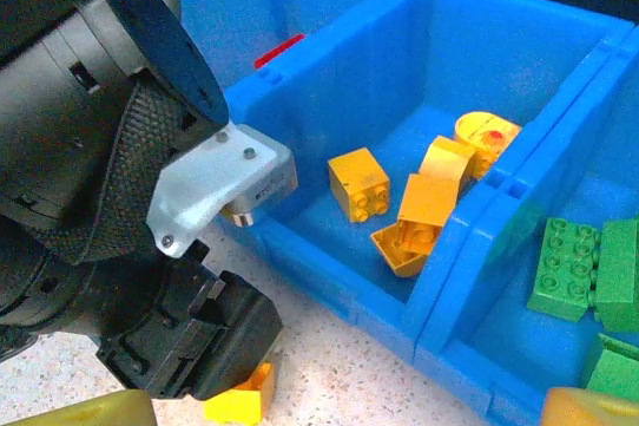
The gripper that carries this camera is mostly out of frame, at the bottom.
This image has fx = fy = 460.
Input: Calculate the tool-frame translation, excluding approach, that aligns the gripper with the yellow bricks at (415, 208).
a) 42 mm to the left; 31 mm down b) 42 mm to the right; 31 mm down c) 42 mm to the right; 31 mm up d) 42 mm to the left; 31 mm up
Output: b
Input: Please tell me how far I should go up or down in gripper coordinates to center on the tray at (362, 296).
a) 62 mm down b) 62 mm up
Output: a
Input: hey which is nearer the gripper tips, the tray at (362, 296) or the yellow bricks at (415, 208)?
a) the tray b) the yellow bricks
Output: a
